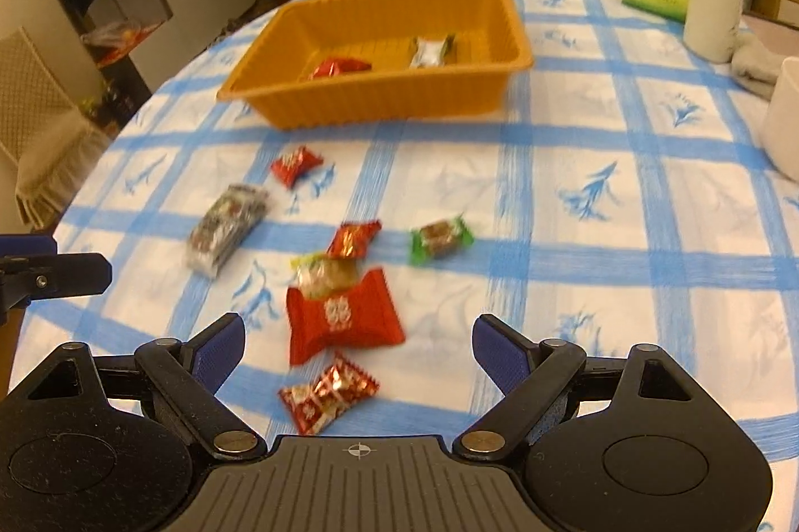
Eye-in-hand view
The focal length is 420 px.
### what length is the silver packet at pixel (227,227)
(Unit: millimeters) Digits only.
86

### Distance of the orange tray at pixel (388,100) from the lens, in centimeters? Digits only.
35.2

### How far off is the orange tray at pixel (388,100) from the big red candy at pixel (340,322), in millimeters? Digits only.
201

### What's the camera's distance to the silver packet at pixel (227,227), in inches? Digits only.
12.5

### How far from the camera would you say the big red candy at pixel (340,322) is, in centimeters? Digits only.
23.7

